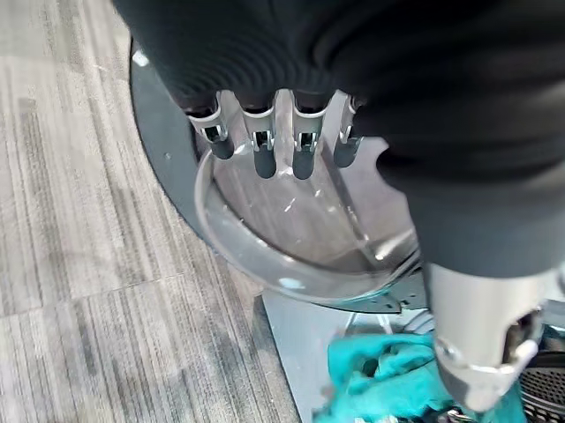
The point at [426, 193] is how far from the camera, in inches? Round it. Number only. 3
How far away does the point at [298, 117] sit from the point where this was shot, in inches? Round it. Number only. 5
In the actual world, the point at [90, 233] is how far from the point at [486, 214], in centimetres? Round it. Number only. 58
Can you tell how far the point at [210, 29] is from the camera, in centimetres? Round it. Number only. 6
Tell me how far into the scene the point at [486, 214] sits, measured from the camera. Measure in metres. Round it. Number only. 0.07
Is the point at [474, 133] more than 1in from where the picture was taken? Yep.
